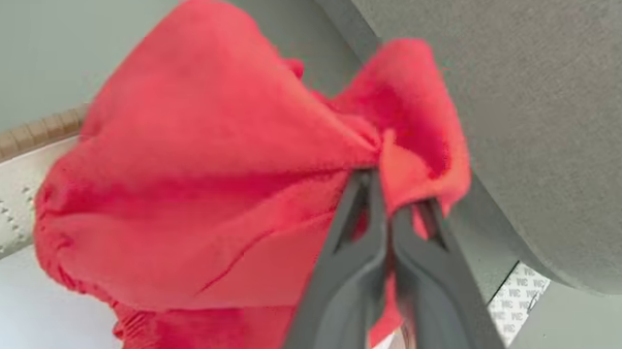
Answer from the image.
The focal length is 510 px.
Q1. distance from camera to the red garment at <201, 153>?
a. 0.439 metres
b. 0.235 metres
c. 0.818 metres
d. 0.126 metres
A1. d.

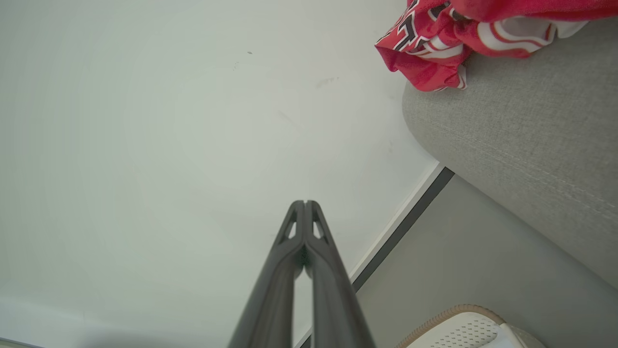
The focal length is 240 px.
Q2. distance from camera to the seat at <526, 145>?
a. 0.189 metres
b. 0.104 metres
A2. a.

